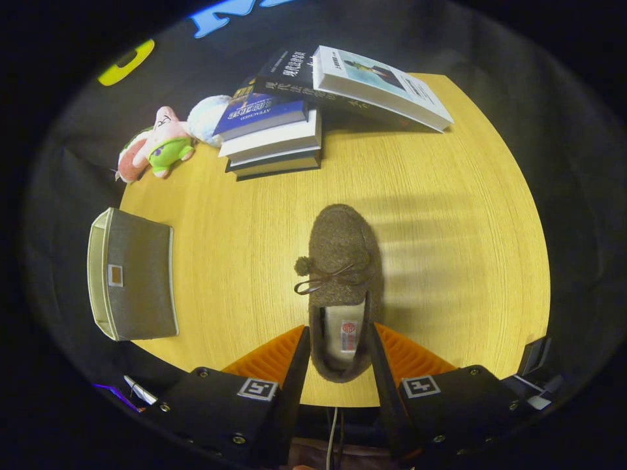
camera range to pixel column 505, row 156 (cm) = 25.7
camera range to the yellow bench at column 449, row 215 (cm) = 26.7
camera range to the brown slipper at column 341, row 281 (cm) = 21.7
